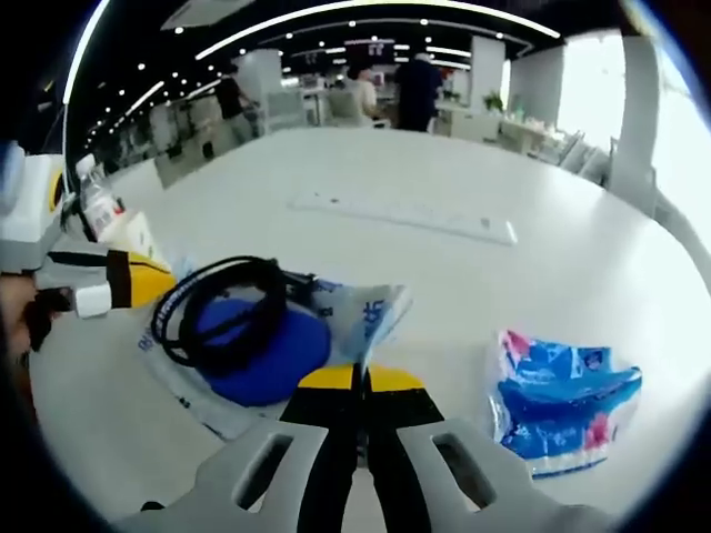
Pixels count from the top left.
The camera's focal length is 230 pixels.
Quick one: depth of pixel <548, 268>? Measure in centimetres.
20.1
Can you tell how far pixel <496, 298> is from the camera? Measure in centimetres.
17.6
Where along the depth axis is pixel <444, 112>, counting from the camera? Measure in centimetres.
226.2
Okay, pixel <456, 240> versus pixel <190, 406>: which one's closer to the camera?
pixel <190, 406>
